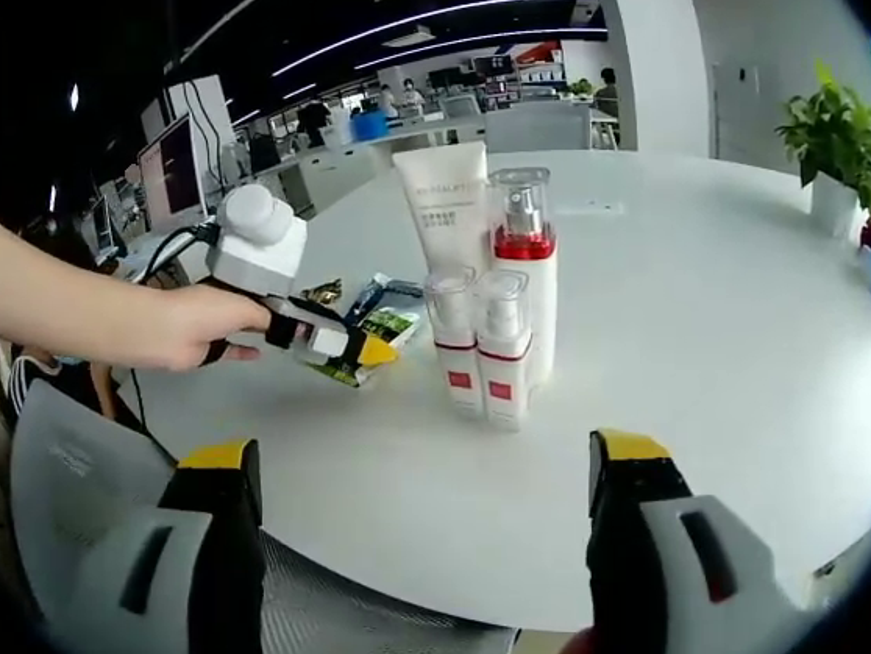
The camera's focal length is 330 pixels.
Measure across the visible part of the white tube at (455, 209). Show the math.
True size ≈ 4.7 cm
Edges: (413, 215), (484, 206)
Size in the image = √((484 − 413)² + (215 − 206)²) = 72 px
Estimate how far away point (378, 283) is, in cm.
43.2
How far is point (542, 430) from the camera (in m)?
0.212
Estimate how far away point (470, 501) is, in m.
0.179
